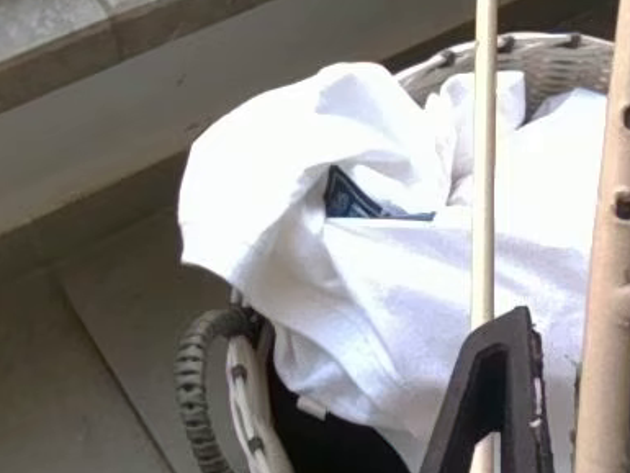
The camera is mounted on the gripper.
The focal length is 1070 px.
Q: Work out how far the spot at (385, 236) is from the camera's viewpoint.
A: I'd estimate 530 mm.
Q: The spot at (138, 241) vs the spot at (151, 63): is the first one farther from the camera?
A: yes
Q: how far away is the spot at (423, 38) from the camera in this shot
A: The depth is 985 mm.
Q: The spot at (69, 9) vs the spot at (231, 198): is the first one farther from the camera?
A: yes
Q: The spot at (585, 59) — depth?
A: It's 655 mm away.
